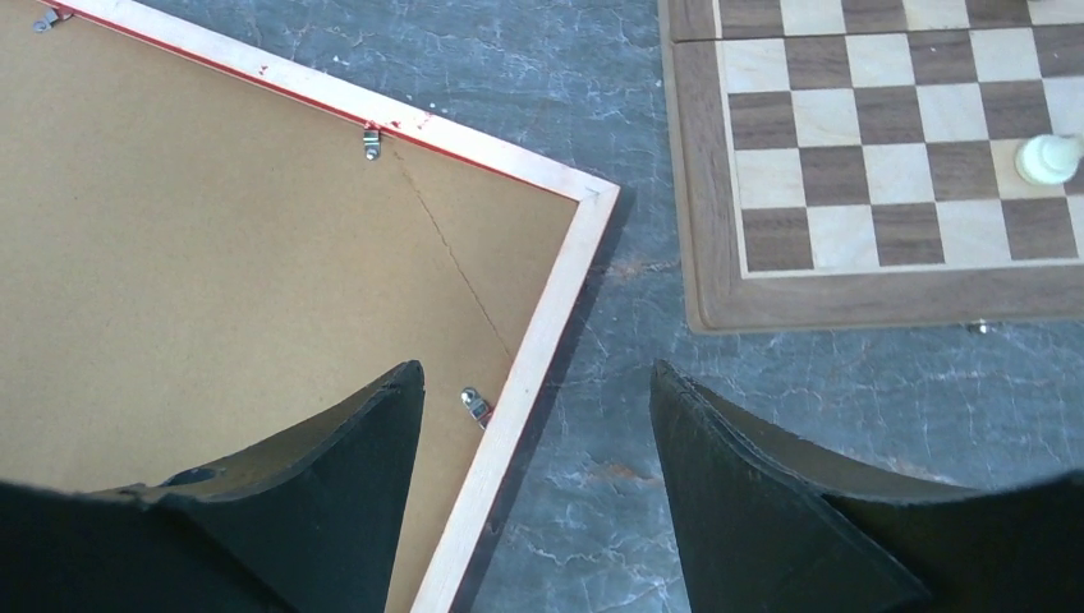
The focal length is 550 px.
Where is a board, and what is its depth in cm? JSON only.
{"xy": [863, 207], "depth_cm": 25.7}
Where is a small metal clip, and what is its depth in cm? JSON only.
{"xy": [472, 399], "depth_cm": 25.8}
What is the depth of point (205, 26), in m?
0.30
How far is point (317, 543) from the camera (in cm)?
8.0
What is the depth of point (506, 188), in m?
0.27
